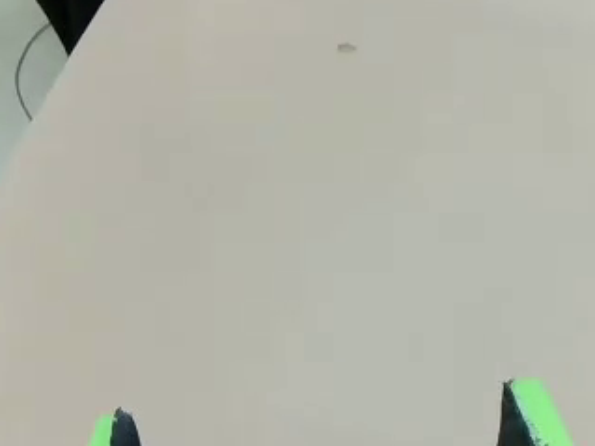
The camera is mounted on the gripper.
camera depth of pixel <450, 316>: 50 centimetres.
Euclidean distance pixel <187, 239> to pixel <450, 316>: 21 centimetres.
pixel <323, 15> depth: 61 centimetres.
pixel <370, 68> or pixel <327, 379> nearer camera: Pixel <327, 379>.
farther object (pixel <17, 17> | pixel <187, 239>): Pixel <17, 17>.
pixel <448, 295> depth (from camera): 51 centimetres.
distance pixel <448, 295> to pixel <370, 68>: 21 centimetres.
